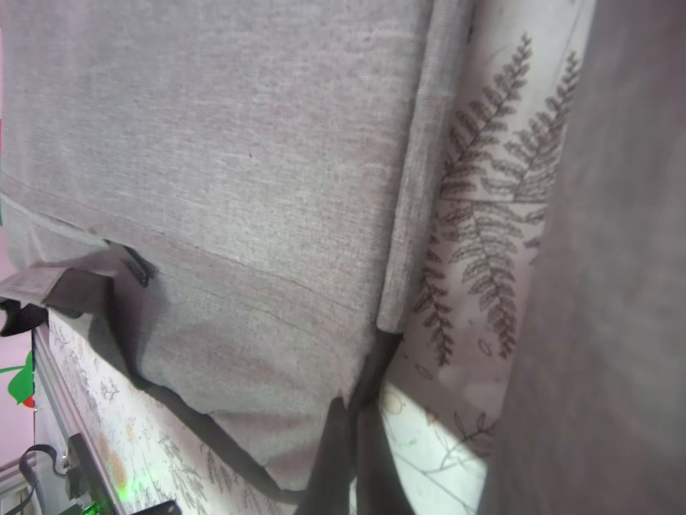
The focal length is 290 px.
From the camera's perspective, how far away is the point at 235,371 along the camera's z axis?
132mm

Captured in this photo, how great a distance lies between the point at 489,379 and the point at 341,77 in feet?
0.29

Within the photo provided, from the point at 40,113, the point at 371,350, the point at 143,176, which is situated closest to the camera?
the point at 371,350

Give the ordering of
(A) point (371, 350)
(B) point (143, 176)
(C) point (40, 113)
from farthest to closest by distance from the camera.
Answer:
1. (C) point (40, 113)
2. (B) point (143, 176)
3. (A) point (371, 350)

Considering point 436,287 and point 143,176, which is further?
point 143,176

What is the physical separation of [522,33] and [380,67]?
32 mm

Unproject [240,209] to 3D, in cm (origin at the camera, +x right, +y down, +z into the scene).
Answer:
(-3.4, -1.5, 9.7)

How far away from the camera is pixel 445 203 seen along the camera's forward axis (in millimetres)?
78

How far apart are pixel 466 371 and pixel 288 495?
0.11 meters

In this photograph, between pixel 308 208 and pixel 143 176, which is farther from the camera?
pixel 143 176

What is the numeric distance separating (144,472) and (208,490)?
112 mm

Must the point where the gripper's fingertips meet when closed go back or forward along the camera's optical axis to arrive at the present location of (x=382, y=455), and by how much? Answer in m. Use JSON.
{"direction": "back", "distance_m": 0.026}

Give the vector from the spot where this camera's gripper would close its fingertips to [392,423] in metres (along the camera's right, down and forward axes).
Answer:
(0.015, 0.007, 0.010)

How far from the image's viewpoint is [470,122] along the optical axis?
0.07 m

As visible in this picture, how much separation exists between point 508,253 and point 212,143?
0.318 ft

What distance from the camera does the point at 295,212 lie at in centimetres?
8.8

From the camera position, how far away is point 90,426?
341 millimetres

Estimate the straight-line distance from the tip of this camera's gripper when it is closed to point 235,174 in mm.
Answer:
85

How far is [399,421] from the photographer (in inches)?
4.09

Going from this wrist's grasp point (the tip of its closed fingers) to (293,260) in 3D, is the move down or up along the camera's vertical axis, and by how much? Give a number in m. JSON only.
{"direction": "up", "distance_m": 0.049}

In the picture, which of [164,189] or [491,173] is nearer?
[491,173]

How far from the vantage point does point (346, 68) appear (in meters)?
0.07

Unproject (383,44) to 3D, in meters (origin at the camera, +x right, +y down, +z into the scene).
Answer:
(0.010, -0.047, 0.068)

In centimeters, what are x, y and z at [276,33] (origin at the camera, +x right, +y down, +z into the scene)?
(-1.8, -5.8, 8.0)

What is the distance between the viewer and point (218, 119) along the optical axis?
0.315ft

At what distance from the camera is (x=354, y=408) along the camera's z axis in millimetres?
99

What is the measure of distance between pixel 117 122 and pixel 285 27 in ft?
0.31
